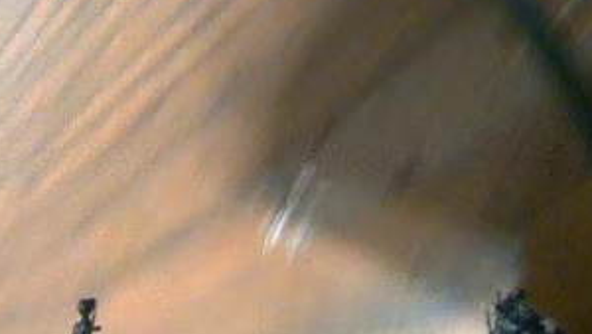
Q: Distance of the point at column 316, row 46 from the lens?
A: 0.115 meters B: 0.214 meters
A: A
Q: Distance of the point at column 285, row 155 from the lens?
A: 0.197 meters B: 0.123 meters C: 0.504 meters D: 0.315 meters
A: B
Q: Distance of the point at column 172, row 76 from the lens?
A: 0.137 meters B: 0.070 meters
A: A
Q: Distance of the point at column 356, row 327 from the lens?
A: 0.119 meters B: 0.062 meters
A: A
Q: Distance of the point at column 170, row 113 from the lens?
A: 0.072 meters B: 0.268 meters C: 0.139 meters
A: C
